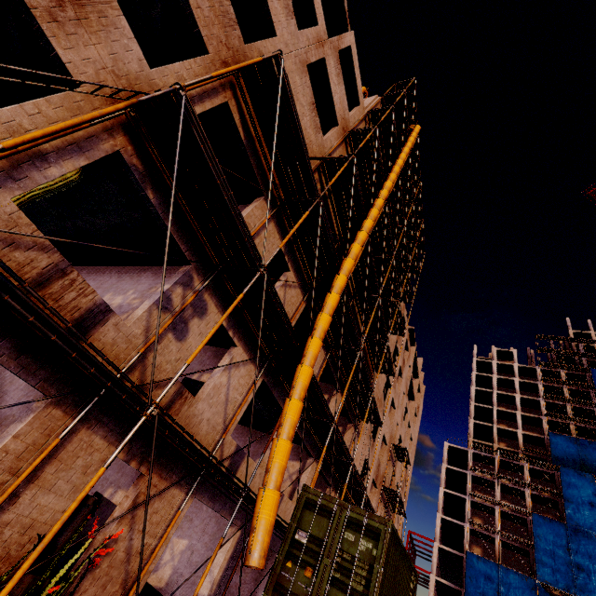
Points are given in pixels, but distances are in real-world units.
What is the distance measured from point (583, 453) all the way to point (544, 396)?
1102cm

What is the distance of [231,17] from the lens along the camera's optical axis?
28.1 feet

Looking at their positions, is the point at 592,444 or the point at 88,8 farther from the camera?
the point at 592,444

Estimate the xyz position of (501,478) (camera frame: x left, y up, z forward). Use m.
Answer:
(-33.52, -29.69, 49.09)

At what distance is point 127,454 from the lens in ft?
21.7

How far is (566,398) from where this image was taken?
5769 cm

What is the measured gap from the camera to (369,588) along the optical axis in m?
6.37

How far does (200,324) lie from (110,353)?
2.40 meters

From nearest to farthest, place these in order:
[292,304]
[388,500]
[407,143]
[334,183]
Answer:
[292,304], [334,183], [407,143], [388,500]

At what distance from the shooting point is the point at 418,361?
49.7 m

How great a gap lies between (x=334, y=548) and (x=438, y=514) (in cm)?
5531

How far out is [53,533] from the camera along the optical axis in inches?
157

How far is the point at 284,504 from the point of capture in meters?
12.7

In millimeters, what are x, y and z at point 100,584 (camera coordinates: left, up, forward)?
(4158, -6017, 6262)

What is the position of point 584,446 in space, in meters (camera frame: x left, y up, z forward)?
(-49.16, -25.50, 51.16)

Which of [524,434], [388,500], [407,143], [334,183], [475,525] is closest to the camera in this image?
[334,183]

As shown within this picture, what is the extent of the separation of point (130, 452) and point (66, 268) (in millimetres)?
4206

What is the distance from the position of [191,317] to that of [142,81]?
17.8 ft

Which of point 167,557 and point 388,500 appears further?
point 388,500

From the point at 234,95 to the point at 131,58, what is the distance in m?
3.20

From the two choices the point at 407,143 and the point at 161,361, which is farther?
the point at 407,143

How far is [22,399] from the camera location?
248 inches

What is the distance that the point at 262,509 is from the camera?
5.70 metres
